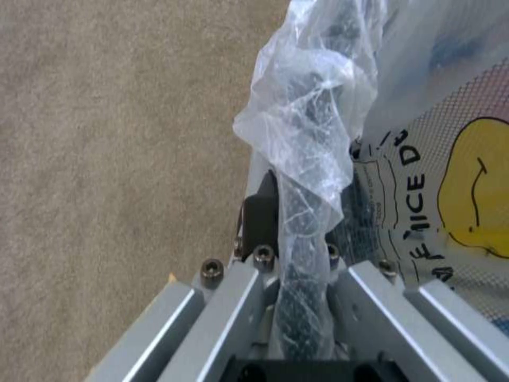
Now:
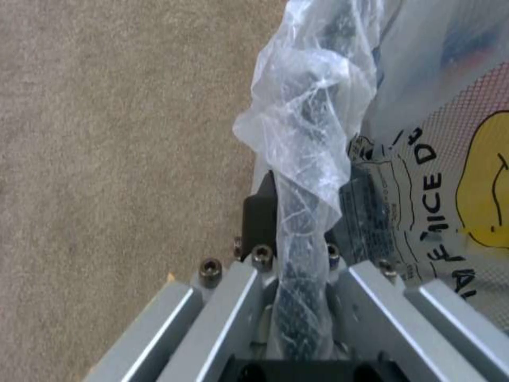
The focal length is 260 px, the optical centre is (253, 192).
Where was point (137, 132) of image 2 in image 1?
[184, 134]
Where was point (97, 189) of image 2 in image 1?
[153, 182]
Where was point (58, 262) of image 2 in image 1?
[125, 243]
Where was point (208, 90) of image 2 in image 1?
[242, 95]
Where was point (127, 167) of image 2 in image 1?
[177, 163]
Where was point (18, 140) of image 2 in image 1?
[91, 144]
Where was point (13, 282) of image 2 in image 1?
[93, 258]
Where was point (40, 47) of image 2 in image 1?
[103, 67]
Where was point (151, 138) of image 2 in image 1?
[195, 138]
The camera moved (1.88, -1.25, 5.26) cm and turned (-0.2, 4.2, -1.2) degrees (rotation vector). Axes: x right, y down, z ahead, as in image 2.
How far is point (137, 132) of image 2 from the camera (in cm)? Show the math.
Same point in image 1: (184, 134)
Lens distortion: small, but non-square pixels can throw off triangulation
Estimated depth: about 35.2 cm
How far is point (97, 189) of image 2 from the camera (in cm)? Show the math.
Same point in image 1: (153, 182)
Lens distortion: small
Without the rotation = (153, 182) rotated by (0.2, -4.2, 1.2) degrees = (131, 178)
Parallax in x = 131 - 97 = 34 px
Pixels from centre = 131 - 253 = -122 px
Depth = (focal length * move right - pixels from centre * move ahead) / parallax = (260 * 1.88 - (-122) * 5.26) / 34 = (488.8 - (-641.72)) / 34 = 1130.52 / 34 = 33.3 cm
